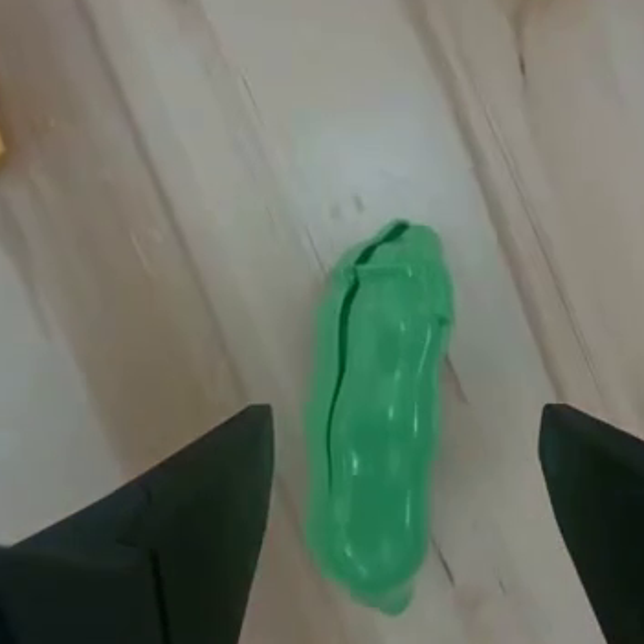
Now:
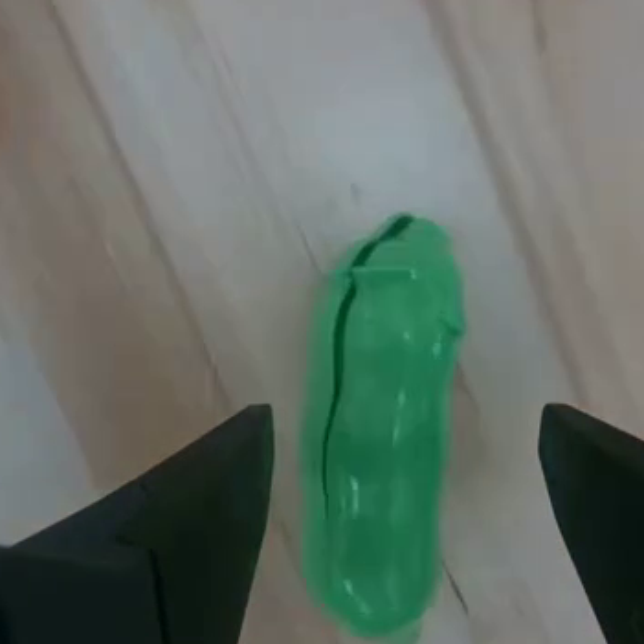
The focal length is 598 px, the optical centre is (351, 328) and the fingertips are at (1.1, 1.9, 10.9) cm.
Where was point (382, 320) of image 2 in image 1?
[381, 311]
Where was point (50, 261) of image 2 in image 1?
[84, 257]
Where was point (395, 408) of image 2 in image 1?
[391, 389]
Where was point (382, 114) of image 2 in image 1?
[382, 131]
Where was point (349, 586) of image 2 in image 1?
[348, 549]
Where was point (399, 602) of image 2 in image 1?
[393, 566]
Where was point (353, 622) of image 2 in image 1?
[351, 583]
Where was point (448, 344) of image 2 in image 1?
[438, 332]
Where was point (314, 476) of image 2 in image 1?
[319, 452]
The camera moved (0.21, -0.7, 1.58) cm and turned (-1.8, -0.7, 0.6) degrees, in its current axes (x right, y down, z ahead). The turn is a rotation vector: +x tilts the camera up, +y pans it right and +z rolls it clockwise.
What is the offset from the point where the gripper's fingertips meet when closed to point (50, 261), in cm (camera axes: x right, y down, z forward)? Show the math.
In image 1: (84, 257)
Lens distortion: small
Corrected for the turn = (84, 257) rotated by (1.8, 0.7, -0.6) degrees = (91, 241)
Parallax in x = 91 - 50 = 41 px
Pixels from centre = 91 - 351 = -260 px
Depth = (focal length × move right - pixels from centre × move ahead) / parallax = (598 × 0.21 - (-260) × 1.58) / 41 = (125.58 - (-410.8)) / 41 = 536.38 / 41 = 13.1 cm
Right of the camera = (x - centre x) × depth / focal length = (50 - 351) × 13.1 / 598 = -6.6 cm
Down from the camera = (y - centre y) × depth / focal length = (261 - 328) × 13.1 / 598 = -1.5 cm
Offset = (right, down, depth) - fingertips = (-6.6, -1.5, 13.1) - (1.1, 1.9, 10.9) = (-7.7, -3.4, 2.2) cm
Is that point where the fingertips would close? no
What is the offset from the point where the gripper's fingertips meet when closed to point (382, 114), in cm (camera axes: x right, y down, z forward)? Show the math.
In image 1: (382, 131)
Lens distortion: small
Corrected for the turn = (382, 131) rotated by (1.8, 0.7, -0.6) degrees = (388, 109)
Parallax in x = 388 - 382 = 6 px, too small to triangulate
Depth ≈ 13.8 cm
Right of the camera = (x - centre x) × depth / focal length = (382 - 351) × 13.8 / 598 = 0.7 cm
Down from the camera = (y - centre y) × depth / focal length = (114 - 328) × 13.8 / 598 = -4.9 cm
Offset = (right, down, depth) - fingertips = (0.7, -4.9, 13.8) - (1.1, 1.9, 10.9) = (-0.4, -6.8, 2.9) cm
Is that point where the fingertips would close? no
